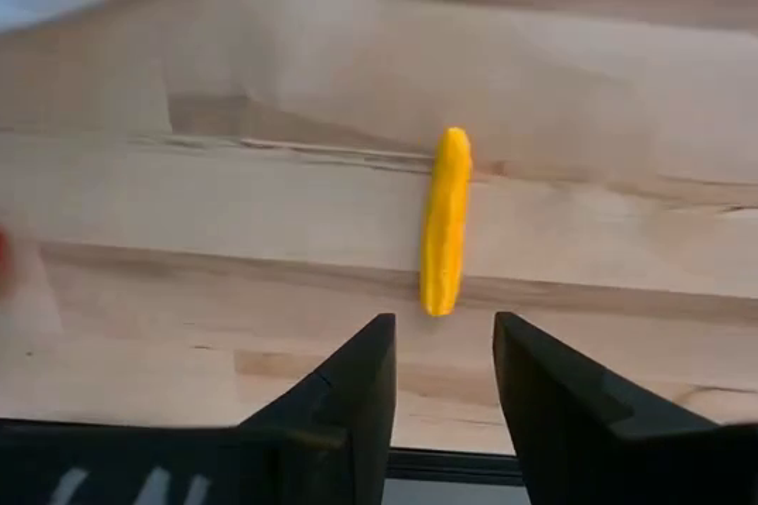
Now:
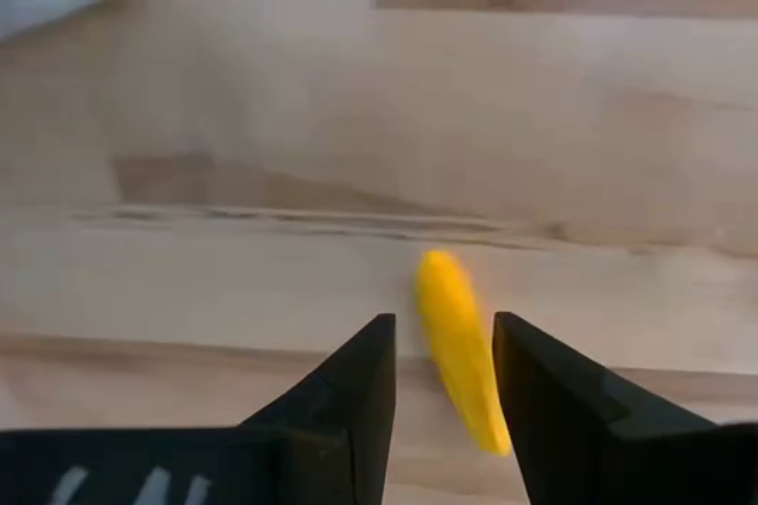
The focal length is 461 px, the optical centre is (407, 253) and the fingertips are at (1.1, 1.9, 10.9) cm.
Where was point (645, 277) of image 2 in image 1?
[562, 207]
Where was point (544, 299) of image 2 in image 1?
[490, 222]
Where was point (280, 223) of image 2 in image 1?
[293, 154]
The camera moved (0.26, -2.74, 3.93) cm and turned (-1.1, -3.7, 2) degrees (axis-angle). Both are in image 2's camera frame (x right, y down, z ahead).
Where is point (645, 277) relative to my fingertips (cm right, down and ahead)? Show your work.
Same point in image 1: (562, 207)
Lens distortion: small
Without the rotation = (562, 207) rotated by (1.1, 3.7, -2) degrees = (594, 191)
Parallax in y = 191 - 277 = -86 px
Pixels from centre = 191 - 253 = -62 px
Depth = (focal length * move down - pixels from centre * move ahead) / parallax = (461 * (-2.74) - (-62) * 3.93) / (-86) = (-1263.14 - (-243.66)) / (-86) = -1019.48 / (-86) = 11.9 cm
Right of the camera = (x - centre x) * depth / focal length = (645 - 407) * 11.9 / 461 = 6.1 cm
Down from the camera = (y - centre y) * depth / focal length = (277 - 253) * 11.9 / 461 = 0.6 cm
From the fingertips = (right, down, depth) - fingertips = (6.1, 0.6, 11.9) - (1.1, 1.9, 10.9) = (5.0, -1.3, 1.0) cm
Would closing now pinch that exact spot? no
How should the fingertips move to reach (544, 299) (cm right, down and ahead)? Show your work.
Same point in image 1: (490, 222)
Lens distortion: small
Without the rotation = (490, 222) rotated by (1.1, 3.7, -2) degrees = (520, 209)
Parallax in y = 209 - 299 = -90 px
Pixels from centre = 209 - 253 = -44 px
Depth = (focal length * move down - pixels from centre * move ahead) / parallax = (461 * (-2.74) - (-44) * 3.93) / (-90) = (-1263.14 - (-172.92)) / (-90) = -1090.22 / (-90) = 12.1 cm
Right of the camera = (x - centre x) * depth / focal length = (544 - 407) * 12.1 / 461 = 3.6 cm
Down from the camera = (y - centre y) * depth / focal length = (299 - 253) * 12.1 / 461 = 1.2 cm
From the fingertips = (right, down, depth) - fingertips = (3.6, 1.2, 12.1) - (1.1, 1.9, 10.9) = (2.5, -0.7, 1.2) cm
Would closing now pinch that exact spot? maybe
